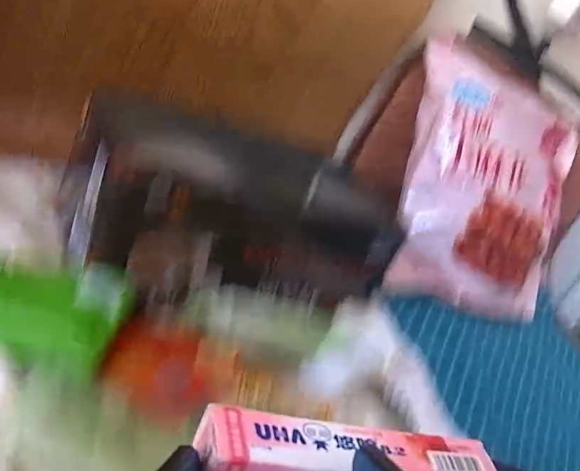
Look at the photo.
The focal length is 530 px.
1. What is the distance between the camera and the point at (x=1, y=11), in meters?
0.329
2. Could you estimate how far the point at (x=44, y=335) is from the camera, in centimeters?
20.3
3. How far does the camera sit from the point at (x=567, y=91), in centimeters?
54.2
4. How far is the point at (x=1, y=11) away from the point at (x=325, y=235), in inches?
11.4
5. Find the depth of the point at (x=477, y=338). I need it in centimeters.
42.9
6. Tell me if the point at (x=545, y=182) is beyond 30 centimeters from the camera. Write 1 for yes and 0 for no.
1
